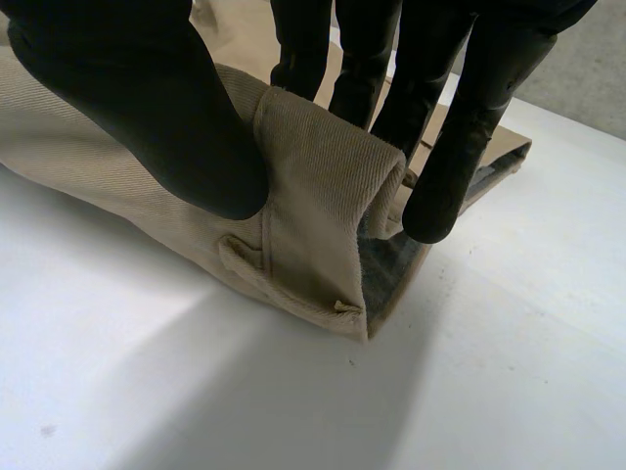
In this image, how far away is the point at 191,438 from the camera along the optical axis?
115mm

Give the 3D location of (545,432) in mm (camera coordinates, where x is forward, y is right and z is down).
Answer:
(143, 89, 75)

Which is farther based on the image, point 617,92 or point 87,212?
point 617,92

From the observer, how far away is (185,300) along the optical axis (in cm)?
15.4

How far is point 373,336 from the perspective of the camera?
0.524ft

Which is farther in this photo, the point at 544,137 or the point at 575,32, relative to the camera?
the point at 575,32

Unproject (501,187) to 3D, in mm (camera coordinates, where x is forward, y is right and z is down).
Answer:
(312, 156, -36)

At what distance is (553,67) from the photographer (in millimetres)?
593

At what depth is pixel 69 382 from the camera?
0.12m

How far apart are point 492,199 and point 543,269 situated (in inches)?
2.94

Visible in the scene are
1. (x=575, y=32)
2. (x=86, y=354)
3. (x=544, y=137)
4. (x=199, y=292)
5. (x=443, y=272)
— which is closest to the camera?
(x=86, y=354)

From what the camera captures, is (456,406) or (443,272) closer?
(456,406)

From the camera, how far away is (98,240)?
6.65 inches

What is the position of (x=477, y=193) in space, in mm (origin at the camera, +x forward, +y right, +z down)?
(282, 124, -28)

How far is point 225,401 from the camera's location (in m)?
0.13

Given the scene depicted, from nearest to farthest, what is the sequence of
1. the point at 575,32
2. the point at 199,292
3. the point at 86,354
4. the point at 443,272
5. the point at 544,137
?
the point at 86,354
the point at 199,292
the point at 443,272
the point at 544,137
the point at 575,32

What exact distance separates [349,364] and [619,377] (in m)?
0.13

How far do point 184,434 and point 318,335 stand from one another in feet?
0.20

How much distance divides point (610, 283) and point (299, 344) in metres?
0.21

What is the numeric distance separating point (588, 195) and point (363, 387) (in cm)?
33.0

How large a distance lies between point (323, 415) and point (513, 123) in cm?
49.8

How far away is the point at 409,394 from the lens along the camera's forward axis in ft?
0.47

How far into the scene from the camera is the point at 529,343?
0.586 ft
